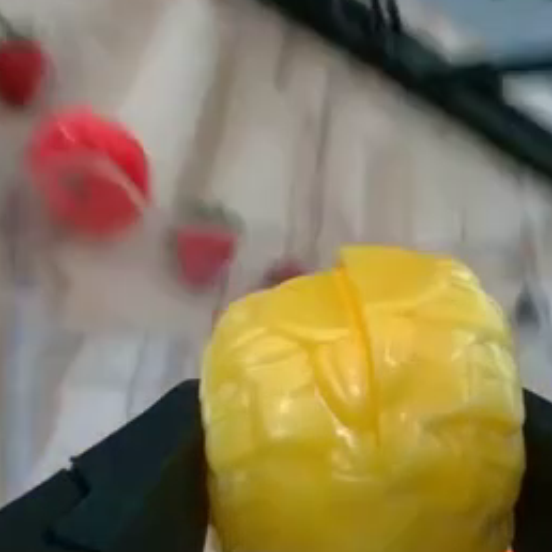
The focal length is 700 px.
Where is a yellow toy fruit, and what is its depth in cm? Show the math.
Location: (360, 443)
Opposite edges: (208, 470), (523, 445)
Span in the image = √((523 - 208)² + (470 - 445)²) = 316 px
Real span ≈ 4.0 cm
Depth = focal length × real span / span in the image = 700 × 4.0 / 316 = 8.9 cm
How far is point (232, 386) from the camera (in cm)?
8.9
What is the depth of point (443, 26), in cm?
70.6
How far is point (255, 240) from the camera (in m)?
0.415
